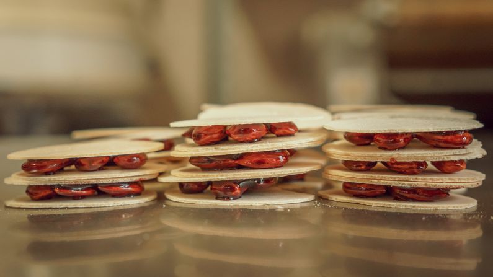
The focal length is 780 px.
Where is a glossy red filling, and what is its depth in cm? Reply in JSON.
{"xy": [239, 132], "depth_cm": 38.4}
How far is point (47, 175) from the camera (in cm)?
39.3
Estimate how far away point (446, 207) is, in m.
0.366
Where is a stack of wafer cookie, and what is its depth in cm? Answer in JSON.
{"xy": [242, 158], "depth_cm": 38.8}
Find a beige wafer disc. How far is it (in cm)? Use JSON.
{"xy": [88, 176], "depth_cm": 38.4}
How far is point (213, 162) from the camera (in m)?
0.391
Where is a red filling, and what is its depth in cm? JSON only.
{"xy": [242, 160], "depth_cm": 38.7}
